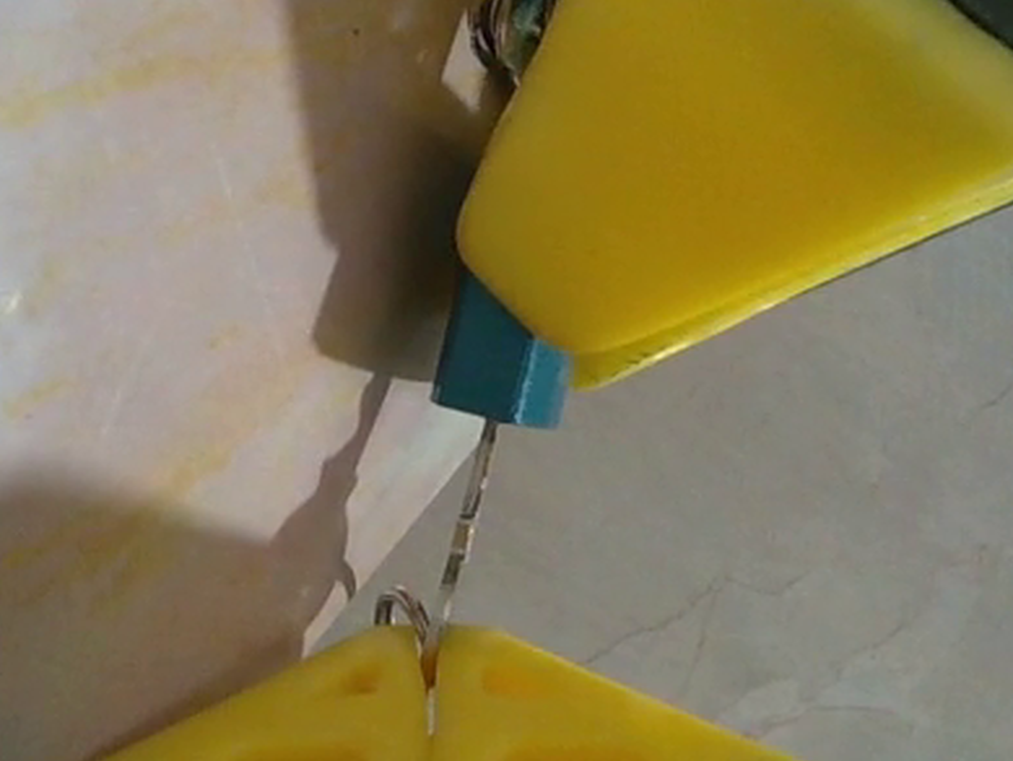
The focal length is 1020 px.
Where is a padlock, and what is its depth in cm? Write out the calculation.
Location: (505, 372)
Edge pixels: (446, 339), (569, 372)
Span in pixels = √((569 - 446)² + (372 - 339)²) = 127 px
Physical span ≈ 1.0 cm
Distance = focal length × physical span / span in pixels = 1020 × 1.0 / 127 = 8.0 cm
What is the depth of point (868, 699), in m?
0.268
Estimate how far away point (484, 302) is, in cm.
8.1
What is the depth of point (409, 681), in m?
0.079
